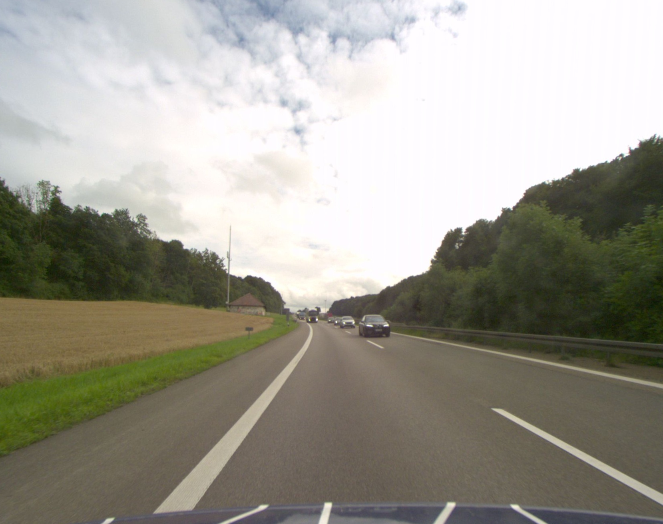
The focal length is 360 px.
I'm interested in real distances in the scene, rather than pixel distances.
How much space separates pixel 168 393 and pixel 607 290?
15.5 m

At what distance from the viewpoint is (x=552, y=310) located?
14998 millimetres

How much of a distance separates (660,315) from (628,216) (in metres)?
76.9

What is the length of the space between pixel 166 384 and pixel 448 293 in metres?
23.4

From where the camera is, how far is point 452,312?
25.6 m

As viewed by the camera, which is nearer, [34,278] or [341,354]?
[341,354]

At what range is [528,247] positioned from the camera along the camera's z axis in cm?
1951

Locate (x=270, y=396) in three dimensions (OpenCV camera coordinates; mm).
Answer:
(-1330, 2934, 7561)

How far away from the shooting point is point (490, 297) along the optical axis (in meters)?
21.6

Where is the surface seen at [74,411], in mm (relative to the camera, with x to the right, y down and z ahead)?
(-4453, 2575, 5935)

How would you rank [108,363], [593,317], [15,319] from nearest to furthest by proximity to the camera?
[593,317], [108,363], [15,319]

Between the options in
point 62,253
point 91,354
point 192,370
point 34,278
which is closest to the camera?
point 192,370

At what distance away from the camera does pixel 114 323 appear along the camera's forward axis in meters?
35.4

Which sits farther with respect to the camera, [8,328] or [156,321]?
[156,321]

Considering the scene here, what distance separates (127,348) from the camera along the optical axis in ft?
67.9

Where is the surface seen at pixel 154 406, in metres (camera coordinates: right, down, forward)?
(-3.51, 2.86, 6.82)

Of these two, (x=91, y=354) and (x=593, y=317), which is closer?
(x=593, y=317)

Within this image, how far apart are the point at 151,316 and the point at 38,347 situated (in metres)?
38.3

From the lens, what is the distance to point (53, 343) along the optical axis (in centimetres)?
1928

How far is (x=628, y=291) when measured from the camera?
12.1m

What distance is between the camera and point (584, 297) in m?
13.9

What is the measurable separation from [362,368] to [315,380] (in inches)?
97.8

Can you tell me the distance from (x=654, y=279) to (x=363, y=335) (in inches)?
821
